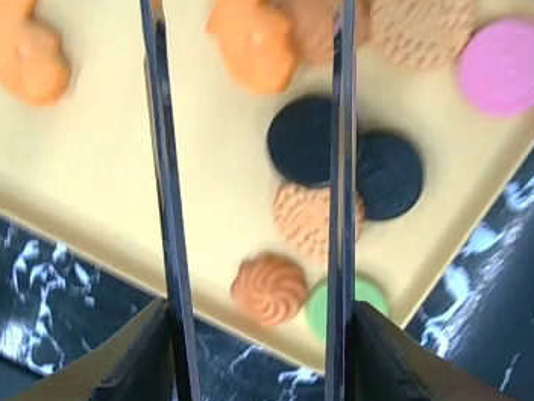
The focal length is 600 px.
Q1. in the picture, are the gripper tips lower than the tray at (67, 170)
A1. yes

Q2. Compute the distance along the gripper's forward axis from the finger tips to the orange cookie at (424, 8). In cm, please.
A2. about 16.6 centimetres

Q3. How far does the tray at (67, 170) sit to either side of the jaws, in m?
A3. 0.106 metres to the left

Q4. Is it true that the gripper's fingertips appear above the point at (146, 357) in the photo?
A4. yes

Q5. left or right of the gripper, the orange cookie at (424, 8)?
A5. right

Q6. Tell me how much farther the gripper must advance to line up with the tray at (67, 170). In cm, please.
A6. about 15.4 centimetres

